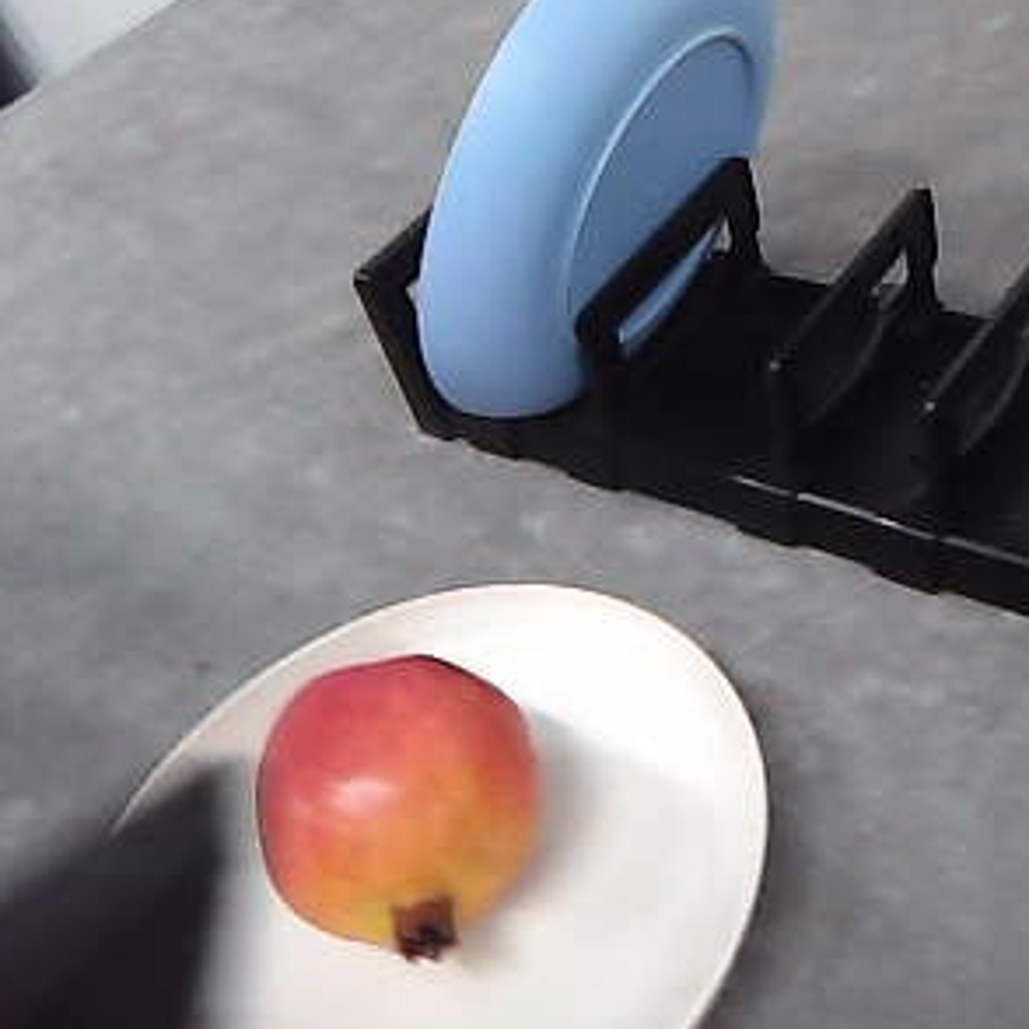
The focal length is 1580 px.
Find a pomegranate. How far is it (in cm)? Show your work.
Location: (397, 799)
Opposite edges: (399, 656), (399, 953)
Apparent span = 953 − 656 = 297 px
Real span ≈ 7.8 cm
Depth = focal length × real span ÷ apparent span = 1580 × 7.8 ÷ 297 = 41.5 cm
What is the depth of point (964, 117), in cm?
71.5
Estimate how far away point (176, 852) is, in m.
0.105
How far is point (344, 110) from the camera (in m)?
0.853
